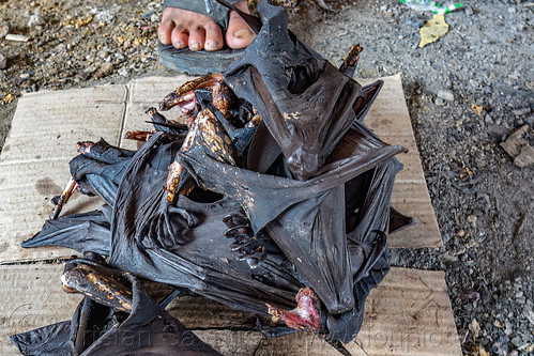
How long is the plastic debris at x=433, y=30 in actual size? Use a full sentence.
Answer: The maximum extent of the plastic debris at x=433, y=30 is roughly 1.8 in.
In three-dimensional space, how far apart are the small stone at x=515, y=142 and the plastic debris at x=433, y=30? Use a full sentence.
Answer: In the real scene, the small stone at x=515, y=142 and the plastic debris at x=433, y=30 are separated by 7.6 in, point to point.
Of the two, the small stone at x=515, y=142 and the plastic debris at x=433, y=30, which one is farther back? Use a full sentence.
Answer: In terms of distance to the camera, between the small stone at x=515, y=142 and the plastic debris at x=433, y=30 the larger belongs to the plastic debris.
